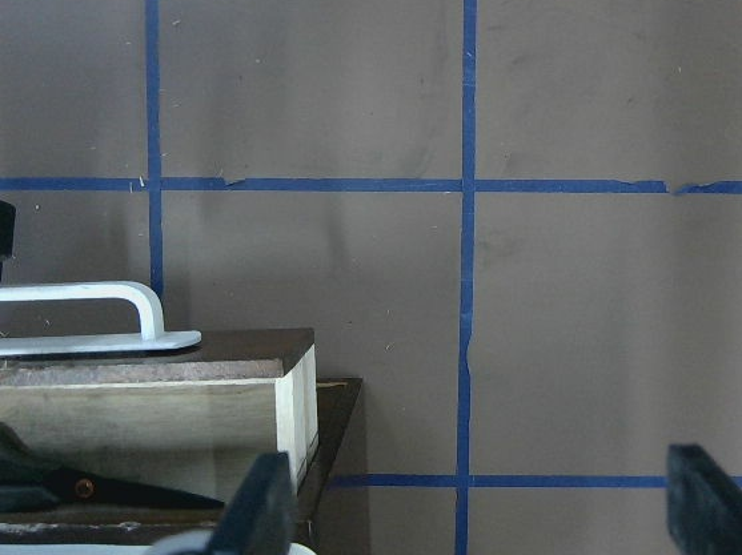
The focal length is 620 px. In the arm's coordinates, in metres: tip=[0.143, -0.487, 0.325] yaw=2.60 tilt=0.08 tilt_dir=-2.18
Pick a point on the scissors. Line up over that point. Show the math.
Scissors: pixel (33, 482)
Going straight down, the gripper lands at: (446, 302)
Gap right in the image ≈ -0.237 m
Gap up in the image ≈ -0.079 m
Image right, in the arm's axes = (cos(yaw), sin(yaw)) = (cos(2.60), sin(2.60)) = (-0.857, 0.516)
Image up, in the arm's axes = (-sin(yaw), cos(yaw)) = (-0.516, -0.857)
Move = gap right × image right + gap up × image up = -0.237 × (-0.857, 0.516) + (-0.079) × (-0.516, -0.857) = (0.244, -0.055) m
Target = tip + move = (0.143, -0.487) + (0.244, -0.055) = (0.387, -0.542) m
Distance to move = √(0.244² + (-0.055)²) = 0.250 m
Lined up before moving (within 0.02 m)? 0.250 ≥ 0.02, so no
